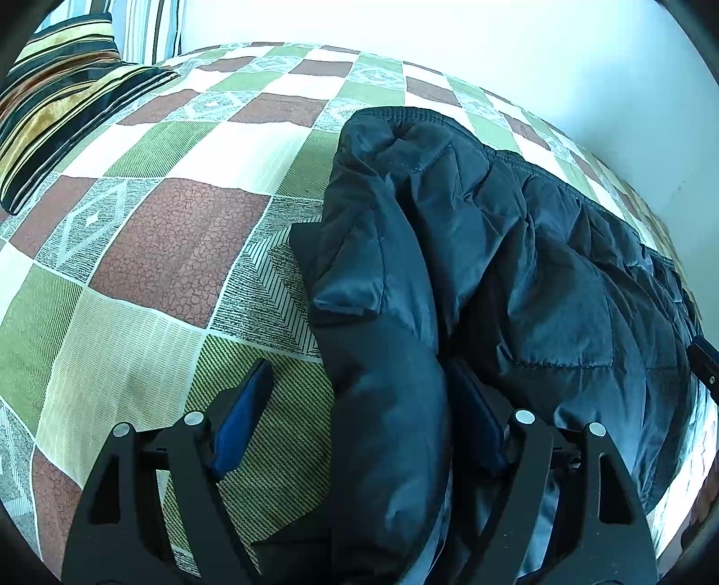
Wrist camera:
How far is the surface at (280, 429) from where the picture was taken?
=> around 4.1 inches
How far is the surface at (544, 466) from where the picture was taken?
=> around 1.8 inches
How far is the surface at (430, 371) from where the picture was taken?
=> around 3.5 inches
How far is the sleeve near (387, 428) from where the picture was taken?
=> around 2.9 inches
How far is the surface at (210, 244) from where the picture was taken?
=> around 5.8 inches
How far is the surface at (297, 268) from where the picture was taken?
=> around 5.9 inches
